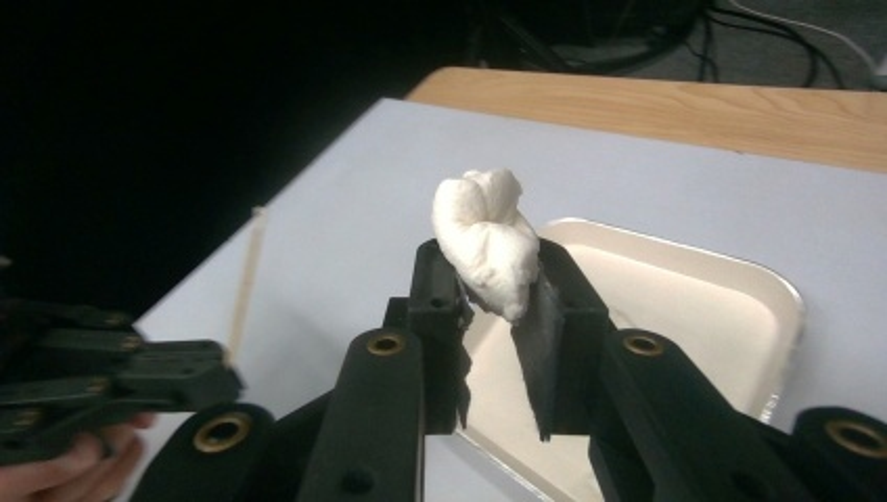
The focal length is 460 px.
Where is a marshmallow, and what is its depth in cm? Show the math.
Position in the image: (484, 235)
Opposite edges: (450, 261), (534, 233)
Span in the image = √((534 − 450)² + (261 − 233)²) = 89 px
Real span ≈ 1.9 cm
Depth = focal length × real span ÷ span in the image = 460 × 1.9 ÷ 89 = 9.8 cm
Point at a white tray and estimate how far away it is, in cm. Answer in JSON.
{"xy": [683, 291], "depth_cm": 24.8}
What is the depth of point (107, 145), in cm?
79.7
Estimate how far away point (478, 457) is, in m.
0.237
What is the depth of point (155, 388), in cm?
16.7
